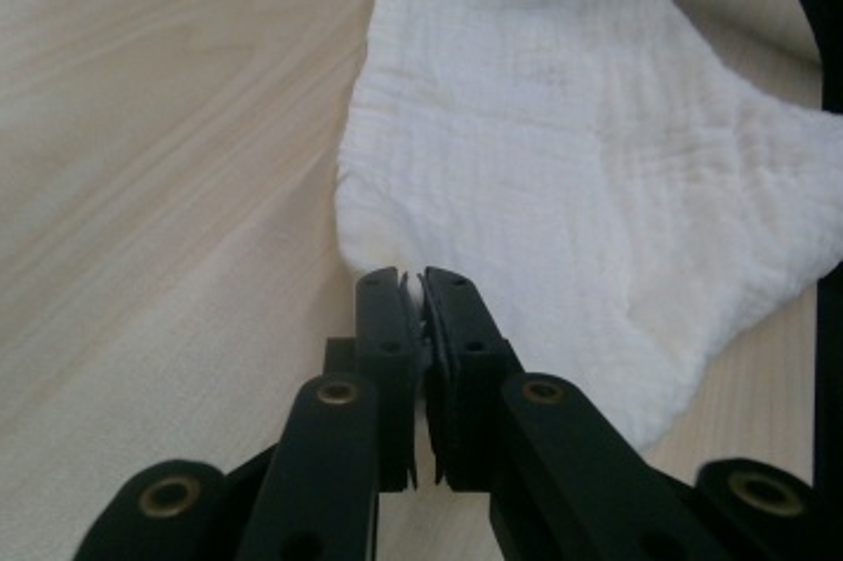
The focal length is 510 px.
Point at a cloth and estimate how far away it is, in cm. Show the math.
Position in the image: (573, 166)
Edges: (370, 46), (780, 301)
Apparent size = √((780 - 370)² + (301 - 46)²) = 483 px
True size ≈ 17.2 cm
Depth = focal length × true size / apparent size = 510 × 17.2 / 483 = 18.2 cm
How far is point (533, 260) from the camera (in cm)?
17.2
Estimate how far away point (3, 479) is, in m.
0.102
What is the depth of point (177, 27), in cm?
17.7
